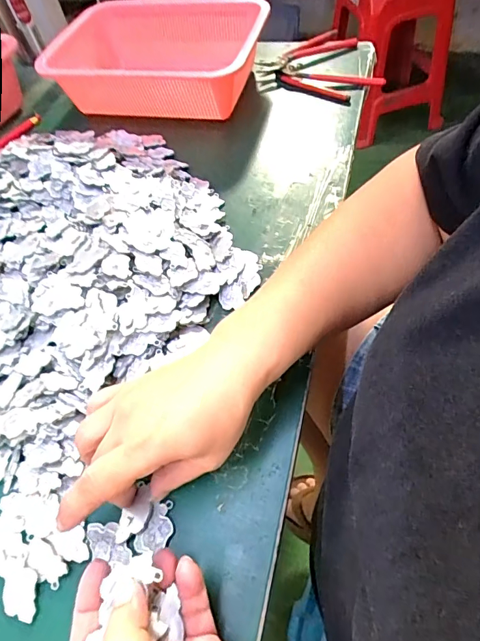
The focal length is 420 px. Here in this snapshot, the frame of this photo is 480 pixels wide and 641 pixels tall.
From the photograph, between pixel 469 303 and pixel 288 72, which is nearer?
pixel 469 303

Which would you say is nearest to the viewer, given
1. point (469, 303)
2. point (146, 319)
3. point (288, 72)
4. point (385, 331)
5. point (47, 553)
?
point (469, 303)

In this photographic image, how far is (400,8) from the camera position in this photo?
3.982 feet

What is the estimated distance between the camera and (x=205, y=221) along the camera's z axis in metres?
0.41

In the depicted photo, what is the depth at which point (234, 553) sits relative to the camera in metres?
0.27

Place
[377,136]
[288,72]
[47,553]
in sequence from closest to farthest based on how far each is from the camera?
[47,553] → [288,72] → [377,136]

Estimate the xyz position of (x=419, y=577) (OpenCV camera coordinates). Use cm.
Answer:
(6.6, 9.4, 15.6)

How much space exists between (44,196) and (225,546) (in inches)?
15.44

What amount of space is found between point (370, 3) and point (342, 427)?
1337 millimetres

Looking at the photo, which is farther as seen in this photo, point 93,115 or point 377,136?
point 377,136

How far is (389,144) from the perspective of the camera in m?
1.52

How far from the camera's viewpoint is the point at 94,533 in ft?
0.92

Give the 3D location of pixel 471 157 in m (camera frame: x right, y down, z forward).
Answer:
(0.131, -0.092, 0.232)

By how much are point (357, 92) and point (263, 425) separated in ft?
1.41

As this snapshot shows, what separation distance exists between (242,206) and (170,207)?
0.244 ft

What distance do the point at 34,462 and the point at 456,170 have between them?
33.2 centimetres

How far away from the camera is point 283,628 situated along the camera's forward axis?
818mm

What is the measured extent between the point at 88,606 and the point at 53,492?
84mm

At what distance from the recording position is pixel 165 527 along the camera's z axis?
0.908 feet

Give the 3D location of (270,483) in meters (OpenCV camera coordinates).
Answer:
(0.021, 0.109, 0.286)

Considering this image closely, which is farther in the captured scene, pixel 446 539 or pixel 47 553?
pixel 47 553

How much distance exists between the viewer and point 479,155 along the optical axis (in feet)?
0.74

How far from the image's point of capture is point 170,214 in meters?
0.40
